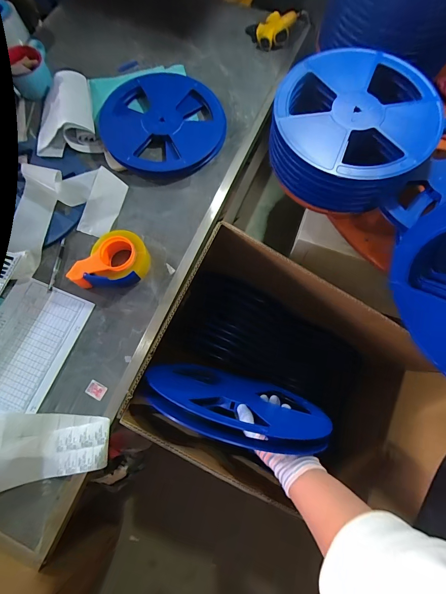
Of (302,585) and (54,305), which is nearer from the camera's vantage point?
(54,305)

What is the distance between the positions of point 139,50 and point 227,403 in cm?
111.2

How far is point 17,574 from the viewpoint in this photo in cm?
54.1

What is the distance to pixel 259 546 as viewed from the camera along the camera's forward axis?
914mm

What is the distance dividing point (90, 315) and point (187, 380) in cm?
30.1

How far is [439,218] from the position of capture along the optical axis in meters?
0.380

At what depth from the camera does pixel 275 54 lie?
96.6 cm

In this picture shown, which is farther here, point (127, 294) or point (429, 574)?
point (127, 294)

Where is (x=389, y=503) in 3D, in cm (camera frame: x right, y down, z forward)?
(32.2, 39.9, 58.0)

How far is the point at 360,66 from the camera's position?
647 mm

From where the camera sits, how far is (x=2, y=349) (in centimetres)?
67.4

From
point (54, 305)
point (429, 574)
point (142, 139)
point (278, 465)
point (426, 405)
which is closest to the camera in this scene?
point (429, 574)

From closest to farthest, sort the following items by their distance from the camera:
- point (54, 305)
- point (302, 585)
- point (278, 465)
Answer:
point (278, 465) → point (54, 305) → point (302, 585)

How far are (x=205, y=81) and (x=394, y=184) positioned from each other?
696mm

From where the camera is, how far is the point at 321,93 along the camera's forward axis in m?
0.645

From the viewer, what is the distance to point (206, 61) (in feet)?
2.991

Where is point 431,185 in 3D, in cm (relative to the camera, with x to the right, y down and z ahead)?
(43.2, -23.2, 62.4)

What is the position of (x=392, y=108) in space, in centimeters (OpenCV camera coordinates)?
(33.6, -37.5, 59.7)

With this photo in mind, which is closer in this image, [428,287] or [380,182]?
[428,287]

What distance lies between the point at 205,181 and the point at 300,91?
0.294 m

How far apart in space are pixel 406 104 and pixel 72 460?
0.957 m

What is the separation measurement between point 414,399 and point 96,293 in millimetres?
763

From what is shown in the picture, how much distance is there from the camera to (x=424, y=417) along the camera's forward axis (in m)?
0.623
